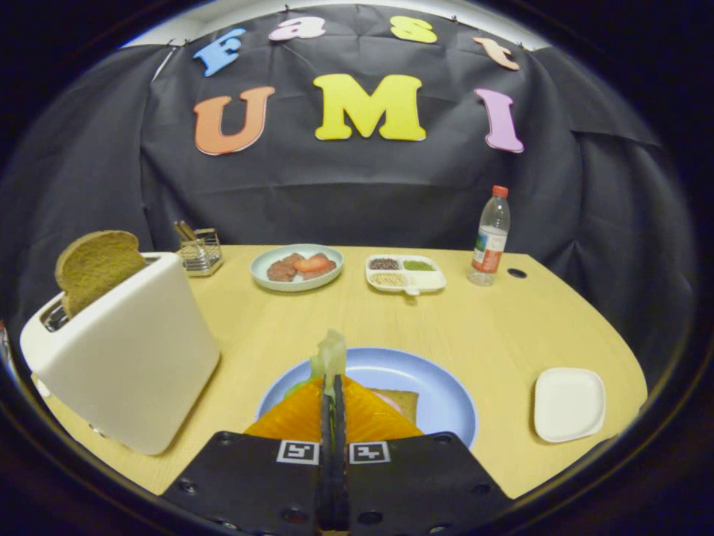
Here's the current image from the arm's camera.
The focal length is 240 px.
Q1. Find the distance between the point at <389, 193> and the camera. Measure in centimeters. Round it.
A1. roughly 72 cm

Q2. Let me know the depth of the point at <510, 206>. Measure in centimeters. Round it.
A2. roughly 72 cm

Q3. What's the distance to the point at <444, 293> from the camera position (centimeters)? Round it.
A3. roughly 44 cm

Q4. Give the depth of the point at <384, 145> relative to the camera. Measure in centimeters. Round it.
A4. roughly 66 cm

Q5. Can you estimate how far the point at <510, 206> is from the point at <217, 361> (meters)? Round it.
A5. roughly 0.96 m

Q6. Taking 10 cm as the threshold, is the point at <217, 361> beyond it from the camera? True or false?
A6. true

